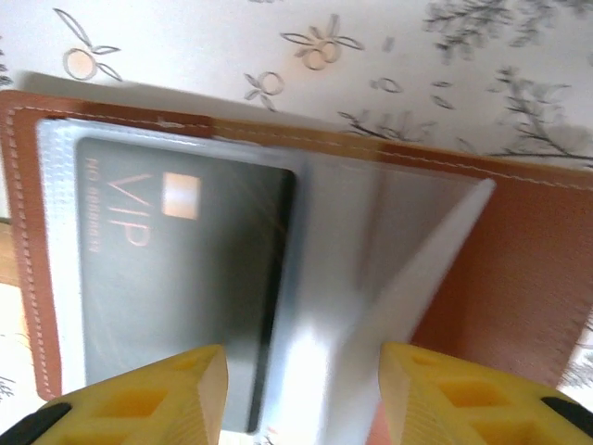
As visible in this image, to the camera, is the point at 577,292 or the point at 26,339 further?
the point at 26,339

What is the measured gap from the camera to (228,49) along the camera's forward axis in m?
0.093

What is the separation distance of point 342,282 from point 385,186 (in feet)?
0.098

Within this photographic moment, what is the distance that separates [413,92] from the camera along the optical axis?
92 mm

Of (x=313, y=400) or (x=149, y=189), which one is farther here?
(x=313, y=400)

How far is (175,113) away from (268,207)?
0.035 meters

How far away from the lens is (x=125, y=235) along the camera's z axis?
0.096 meters

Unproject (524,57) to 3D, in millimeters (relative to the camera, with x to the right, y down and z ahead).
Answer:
(55, -40, 88)

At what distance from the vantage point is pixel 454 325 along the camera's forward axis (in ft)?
0.357

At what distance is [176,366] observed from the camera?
7.7cm

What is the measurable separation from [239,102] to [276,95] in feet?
0.033

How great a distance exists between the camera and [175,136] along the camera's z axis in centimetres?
8.9

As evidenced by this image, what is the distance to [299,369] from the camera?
0.377 ft

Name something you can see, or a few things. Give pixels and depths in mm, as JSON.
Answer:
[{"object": "dark credit card", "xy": [176, 277], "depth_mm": 99}]

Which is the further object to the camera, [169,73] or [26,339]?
[26,339]

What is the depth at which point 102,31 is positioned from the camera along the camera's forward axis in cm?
9.4

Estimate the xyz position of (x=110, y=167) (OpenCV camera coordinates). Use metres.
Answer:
(-0.047, -0.014, 0.090)

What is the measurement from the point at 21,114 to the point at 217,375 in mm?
84
